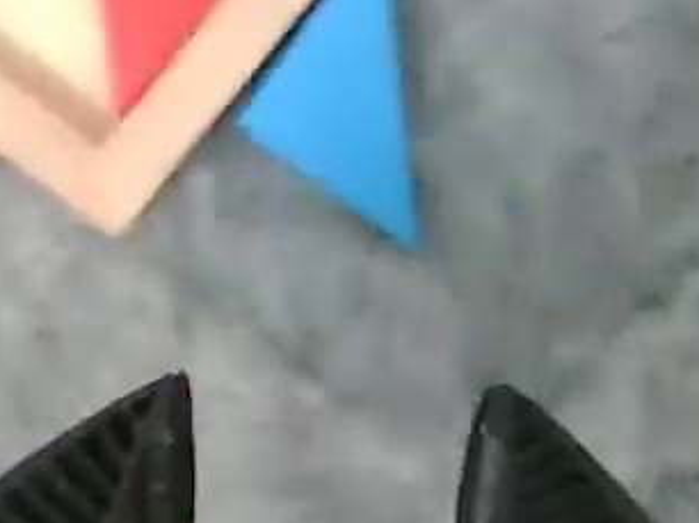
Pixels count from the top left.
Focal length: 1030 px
(1) How much distance separates the camera from the point at (334, 218) in mm? Reply in plain English.
Solution: It's 168 millimeters away.
(2) How much distance separates the camera from the light blue triangle near (339, 94) in mm? Reply in plain English.
Solution: It's 154 millimeters away.
(3) How much distance separates the camera from the point at (147, 444) in mm? Reply in plain English.
Solution: It's 114 millimeters away.
(4) How much distance separates the camera from the point at (391, 455) in mm? Reply in plain English.
Solution: It's 178 millimeters away.
(5) How much distance separates the camera from the point at (515, 243) in mm? Reply in plain English.
Solution: It's 172 millimeters away.
(6) How much distance separates the camera from the point at (654, 28) in mm? Reply in plain English.
Solution: It's 167 millimeters away.
(7) What is the distance between the camera and the point at (585, 263) in mm? Reply in plain English.
Solution: Its depth is about 175 millimeters.
